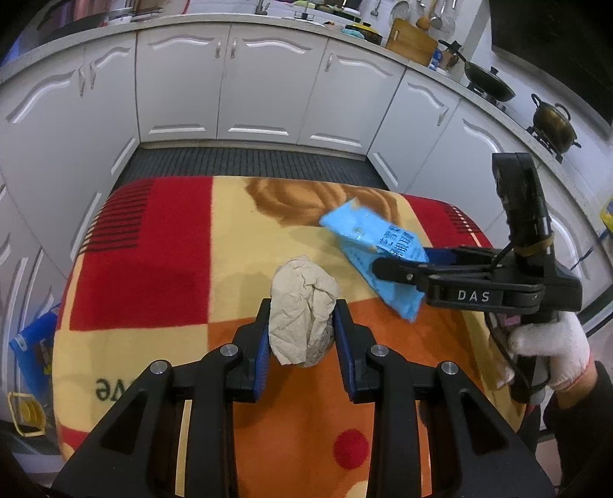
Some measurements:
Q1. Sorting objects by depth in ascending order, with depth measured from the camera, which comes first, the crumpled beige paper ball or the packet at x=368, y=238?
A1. the crumpled beige paper ball

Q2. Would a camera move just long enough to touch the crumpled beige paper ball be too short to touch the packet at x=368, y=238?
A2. yes

